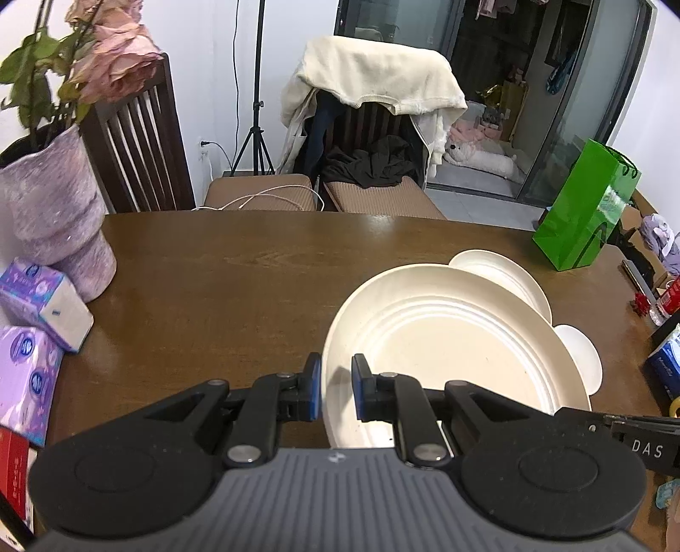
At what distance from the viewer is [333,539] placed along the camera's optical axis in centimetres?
3.8

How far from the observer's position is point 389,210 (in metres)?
1.054

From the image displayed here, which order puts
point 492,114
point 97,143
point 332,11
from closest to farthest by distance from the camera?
point 97,143 → point 332,11 → point 492,114

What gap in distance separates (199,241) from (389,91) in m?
0.937

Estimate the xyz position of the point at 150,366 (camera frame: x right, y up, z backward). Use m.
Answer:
(-0.228, -0.100, -0.330)

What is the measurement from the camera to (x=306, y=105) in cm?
100.2

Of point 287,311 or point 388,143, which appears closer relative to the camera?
point 287,311

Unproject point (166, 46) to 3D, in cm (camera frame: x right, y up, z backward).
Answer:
(-54.1, 74.9, -67.8)

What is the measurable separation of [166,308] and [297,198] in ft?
2.411

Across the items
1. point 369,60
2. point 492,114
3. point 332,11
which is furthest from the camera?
point 492,114

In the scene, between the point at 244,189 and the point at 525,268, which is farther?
the point at 244,189

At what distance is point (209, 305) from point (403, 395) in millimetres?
366

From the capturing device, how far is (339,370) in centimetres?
15.8

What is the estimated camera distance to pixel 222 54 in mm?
1143

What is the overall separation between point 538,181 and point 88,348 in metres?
2.955

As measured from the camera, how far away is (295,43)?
3.977 ft

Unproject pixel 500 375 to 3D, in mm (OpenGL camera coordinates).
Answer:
(114, -65, -196)

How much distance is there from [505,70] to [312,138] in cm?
340.6

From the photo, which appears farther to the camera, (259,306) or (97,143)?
(97,143)

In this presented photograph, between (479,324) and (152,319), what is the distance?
1.264ft

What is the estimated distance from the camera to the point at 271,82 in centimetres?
128.7

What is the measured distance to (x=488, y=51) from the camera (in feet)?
8.608

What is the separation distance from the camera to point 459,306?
22.1 cm
